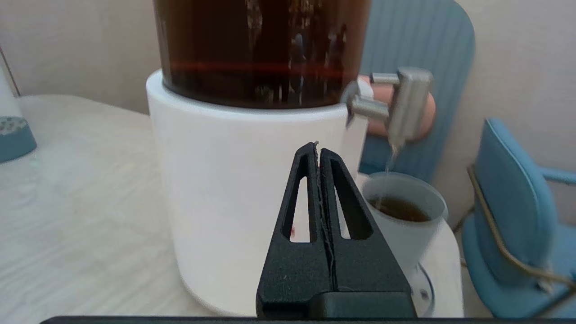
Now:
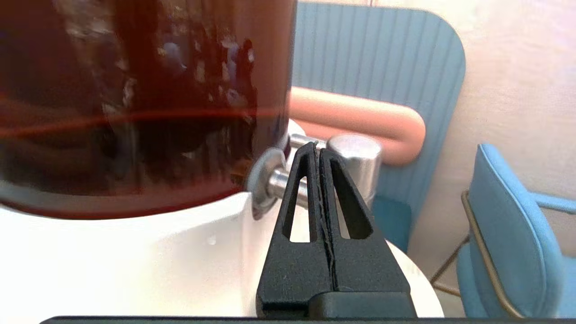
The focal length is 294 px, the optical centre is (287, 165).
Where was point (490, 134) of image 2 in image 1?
[496, 111]
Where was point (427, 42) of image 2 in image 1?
[440, 23]
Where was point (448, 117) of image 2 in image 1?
[457, 95]
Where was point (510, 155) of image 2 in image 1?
[514, 131]
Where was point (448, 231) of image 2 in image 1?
[454, 203]
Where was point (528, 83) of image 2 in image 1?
[534, 62]
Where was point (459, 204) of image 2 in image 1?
[465, 178]
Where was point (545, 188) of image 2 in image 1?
[546, 162]
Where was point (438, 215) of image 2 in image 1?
[445, 189]
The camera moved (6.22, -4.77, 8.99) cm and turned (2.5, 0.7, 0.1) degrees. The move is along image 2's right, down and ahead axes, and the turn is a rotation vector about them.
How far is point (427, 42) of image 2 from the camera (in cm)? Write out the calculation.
In image 1: (440, 23)
Lens distortion: small
Without the rotation = (440, 23) rotated by (-2.5, -0.7, -0.1) degrees = (432, 39)
Disparity in x = 432 − 427 = 5 px, too small to triangulate
Depth by eye ≈ 91.3 cm
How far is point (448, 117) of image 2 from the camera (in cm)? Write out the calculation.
In image 1: (457, 95)
Lens distortion: small
Without the rotation = (457, 95) rotated by (-2.5, -0.7, -0.1) degrees = (451, 109)
Disparity in y = 109 − 117 = -8 px, too small to triangulate
Depth by eye ≈ 99.4 cm
